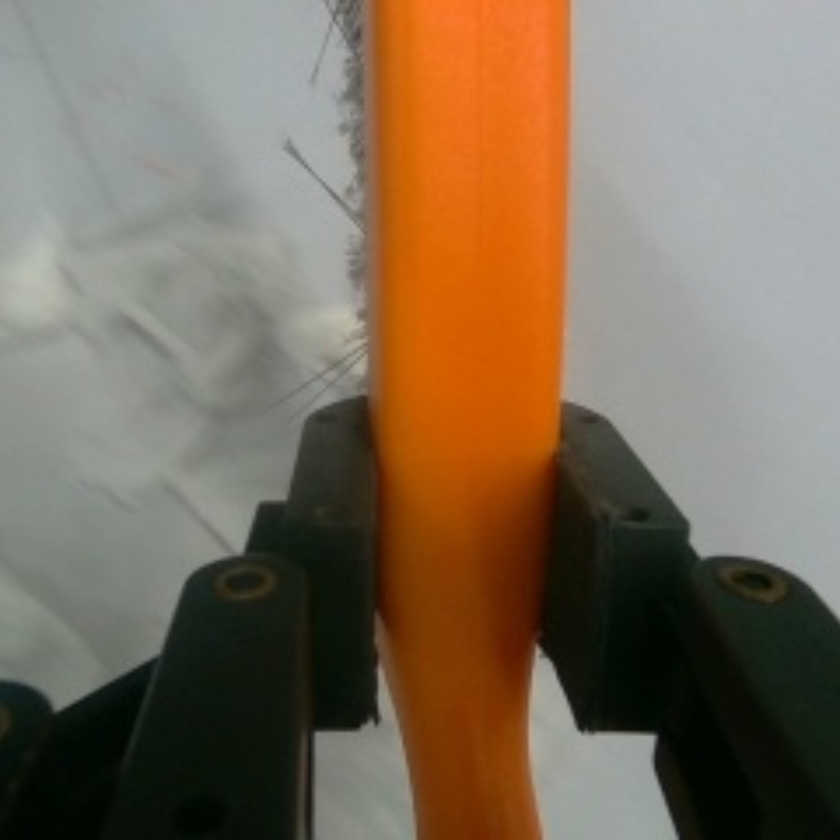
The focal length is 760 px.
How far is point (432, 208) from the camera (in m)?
0.081
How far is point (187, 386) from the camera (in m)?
0.218
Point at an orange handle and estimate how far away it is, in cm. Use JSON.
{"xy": [470, 57], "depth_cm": 7.8}
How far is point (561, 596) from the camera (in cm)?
8.7
